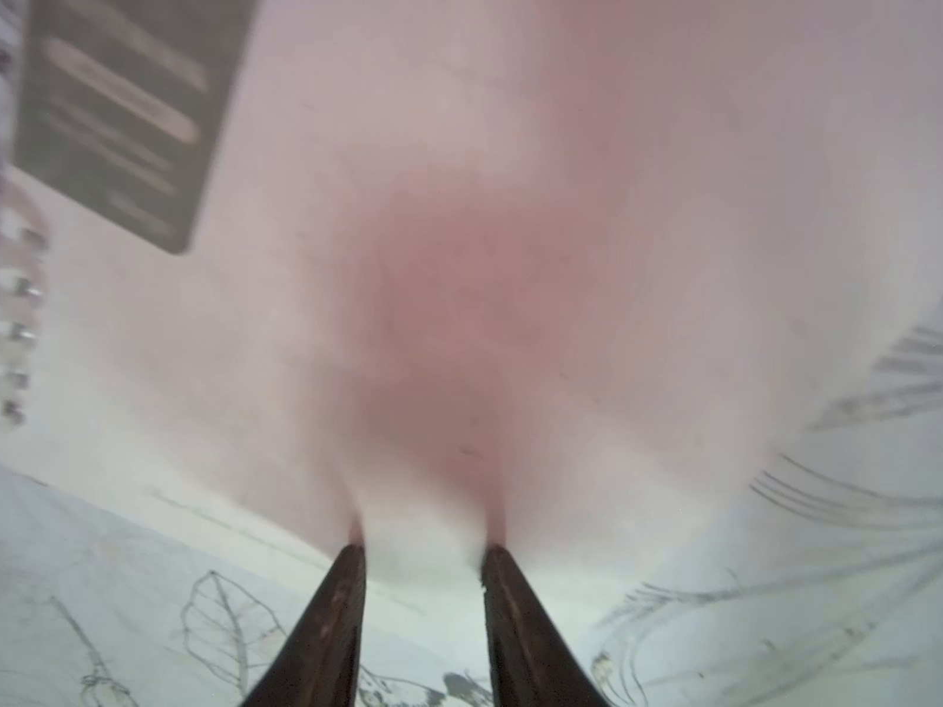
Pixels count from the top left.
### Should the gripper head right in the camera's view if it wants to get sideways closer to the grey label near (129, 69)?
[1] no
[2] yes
[1]

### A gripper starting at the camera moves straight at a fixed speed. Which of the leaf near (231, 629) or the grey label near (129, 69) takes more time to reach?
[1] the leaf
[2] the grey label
[1]

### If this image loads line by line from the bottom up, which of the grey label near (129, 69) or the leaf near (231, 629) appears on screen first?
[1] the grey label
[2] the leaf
[2]

